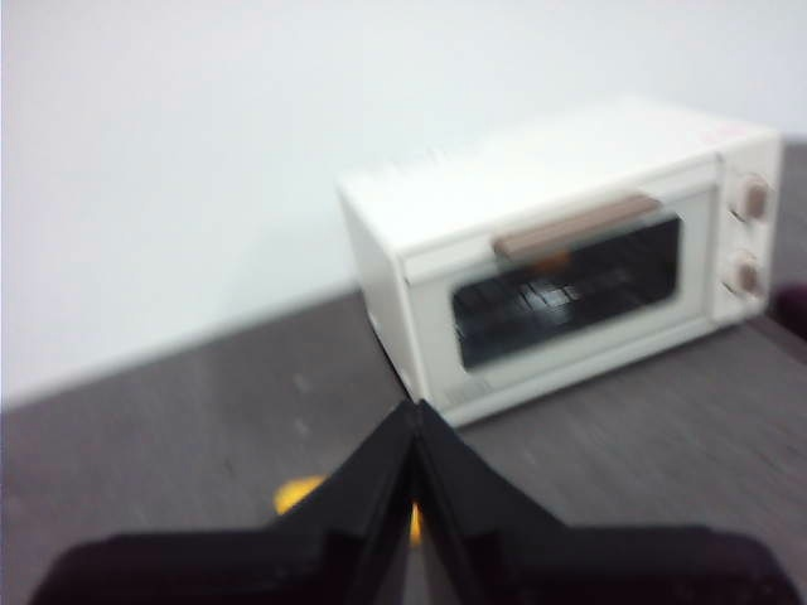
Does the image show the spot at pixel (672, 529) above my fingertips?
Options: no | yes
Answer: no
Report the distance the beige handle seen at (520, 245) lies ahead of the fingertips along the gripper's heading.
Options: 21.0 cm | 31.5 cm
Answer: 31.5 cm
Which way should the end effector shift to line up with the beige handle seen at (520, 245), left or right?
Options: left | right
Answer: right
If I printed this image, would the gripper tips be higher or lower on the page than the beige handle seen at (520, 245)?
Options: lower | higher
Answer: lower
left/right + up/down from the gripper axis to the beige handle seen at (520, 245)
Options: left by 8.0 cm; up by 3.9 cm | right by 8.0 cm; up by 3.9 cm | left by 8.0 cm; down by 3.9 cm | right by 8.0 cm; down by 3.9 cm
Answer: right by 8.0 cm; down by 3.9 cm
